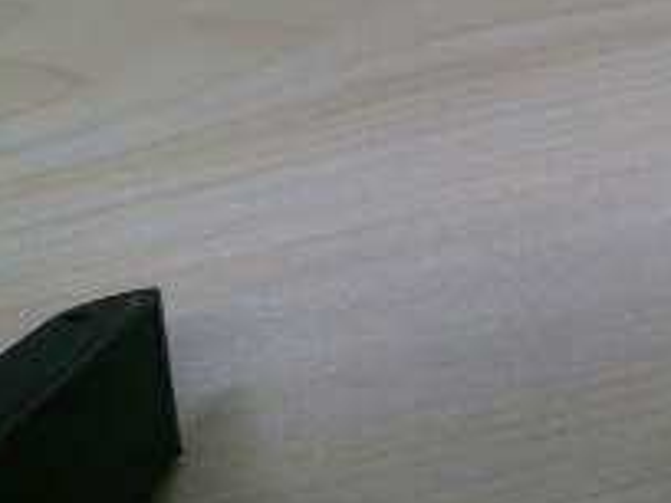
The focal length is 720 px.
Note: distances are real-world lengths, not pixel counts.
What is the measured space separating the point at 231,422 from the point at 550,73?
8.0 centimetres

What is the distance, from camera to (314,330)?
0.357 feet

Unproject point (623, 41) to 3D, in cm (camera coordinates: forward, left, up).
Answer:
(12.6, -5.3, 3.9)

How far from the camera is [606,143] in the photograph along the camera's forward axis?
116 mm

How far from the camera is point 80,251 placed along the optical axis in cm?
12.2

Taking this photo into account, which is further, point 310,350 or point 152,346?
point 310,350

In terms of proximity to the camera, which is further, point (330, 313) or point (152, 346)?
point (330, 313)

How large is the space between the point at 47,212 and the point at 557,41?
9.3 cm

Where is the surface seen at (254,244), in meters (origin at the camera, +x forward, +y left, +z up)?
(0.117, 0.012, 0.001)

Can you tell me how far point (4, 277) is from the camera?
12.1 cm

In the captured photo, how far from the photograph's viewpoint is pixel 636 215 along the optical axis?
0.358ft

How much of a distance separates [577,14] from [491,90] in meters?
0.025

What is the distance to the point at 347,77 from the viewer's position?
13.1 cm

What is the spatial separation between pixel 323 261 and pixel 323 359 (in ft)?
0.054

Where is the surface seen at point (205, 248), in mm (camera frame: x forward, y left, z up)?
(118, 20, 0)

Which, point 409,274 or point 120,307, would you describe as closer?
point 120,307

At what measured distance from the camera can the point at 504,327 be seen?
0.104 meters

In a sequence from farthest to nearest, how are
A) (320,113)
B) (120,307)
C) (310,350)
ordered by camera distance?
(320,113) > (310,350) > (120,307)

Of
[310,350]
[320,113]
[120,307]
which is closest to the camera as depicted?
[120,307]

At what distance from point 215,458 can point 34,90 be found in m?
0.078

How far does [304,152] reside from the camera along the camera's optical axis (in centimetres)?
12.5

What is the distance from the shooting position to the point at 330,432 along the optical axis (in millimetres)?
101
